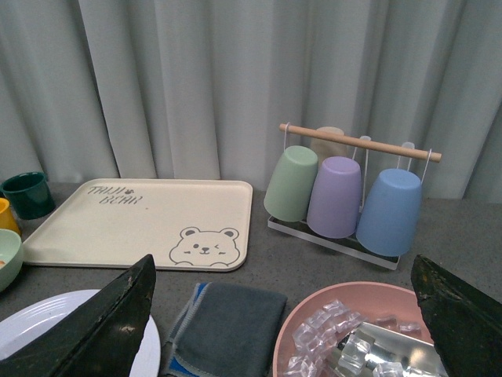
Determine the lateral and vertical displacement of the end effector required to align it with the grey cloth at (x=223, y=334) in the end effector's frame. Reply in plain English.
Adjust 4.2 cm to the left and 26.5 cm down.

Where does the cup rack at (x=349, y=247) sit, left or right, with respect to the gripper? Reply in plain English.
Right for the cup rack.

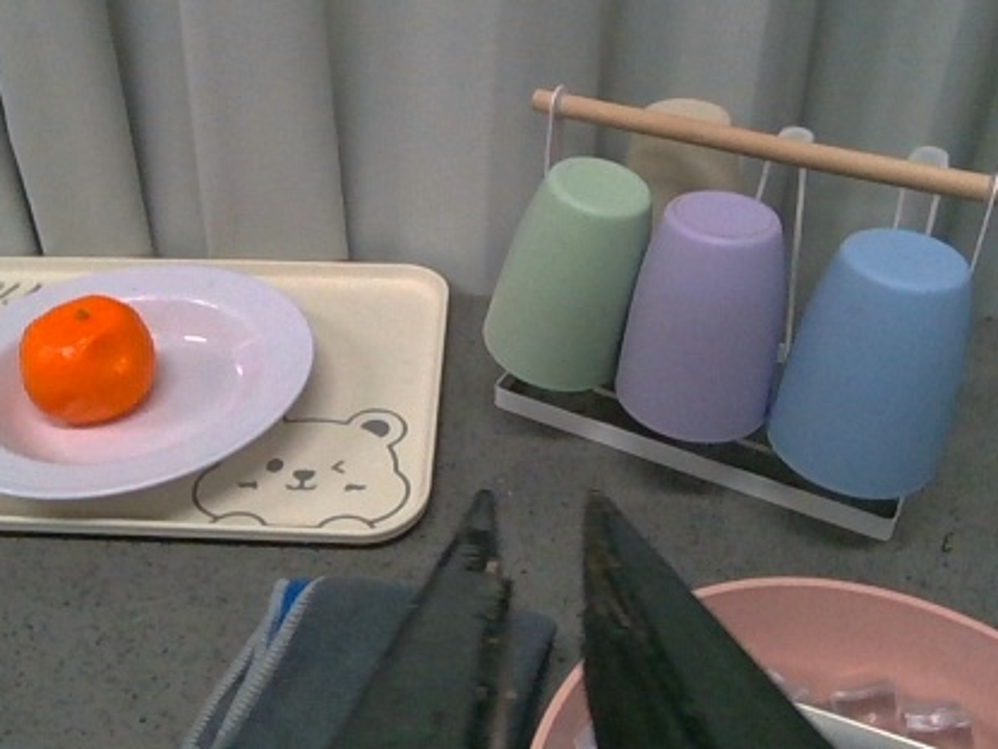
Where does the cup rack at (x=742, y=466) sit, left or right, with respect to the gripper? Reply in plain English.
Right for the cup rack.

